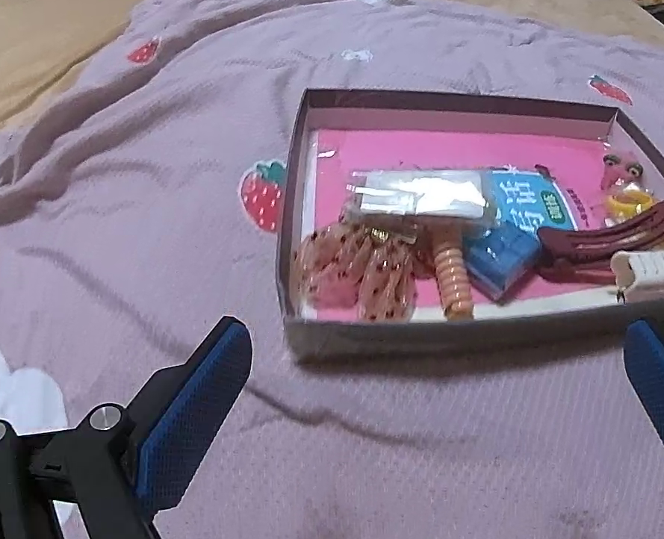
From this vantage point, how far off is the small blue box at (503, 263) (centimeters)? 25.3 cm
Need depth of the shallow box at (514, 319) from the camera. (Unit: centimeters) 21.3 cm
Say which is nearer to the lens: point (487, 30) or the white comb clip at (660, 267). The white comb clip at (660, 267)
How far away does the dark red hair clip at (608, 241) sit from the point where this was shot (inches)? 10.2 in
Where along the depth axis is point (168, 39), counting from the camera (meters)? 0.465 m
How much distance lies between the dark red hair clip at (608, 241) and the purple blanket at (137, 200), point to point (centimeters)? 33.4 cm
